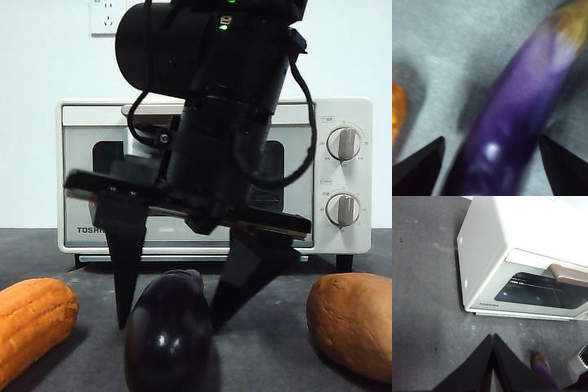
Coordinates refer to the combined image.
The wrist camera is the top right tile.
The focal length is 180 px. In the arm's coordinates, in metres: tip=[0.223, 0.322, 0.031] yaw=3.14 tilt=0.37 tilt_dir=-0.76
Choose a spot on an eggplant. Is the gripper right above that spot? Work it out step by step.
Eggplant: pixel (521, 114)
Going straight down, the gripper lands at: (493, 141)
Offset right in the image ≈ 0.021 m
Offset up in the image ≈ 0.025 m
Image right, in the arm's axes = (cos(yaw), sin(yaw)) = (cos(3.14), sin(3.14)) = (-1.000, 0.002)
Image up, in the arm's axes = (-sin(yaw), cos(yaw)) = (-0.002, -1.000)
Move = offset right × image right + offset up × image up = 0.021 × (-1.000, 0.002) + 0.025 × (-0.002, -1.000) = (-0.021, -0.025) m
Goal = tip + move = (0.223, 0.322) + (-0.021, -0.025) = (0.202, 0.297) m
Distance to move = √((-0.021)² + (-0.025)²) = 0.033 m
Lined up (within 0.02 m)? 0.033 ≥ 0.02, so no
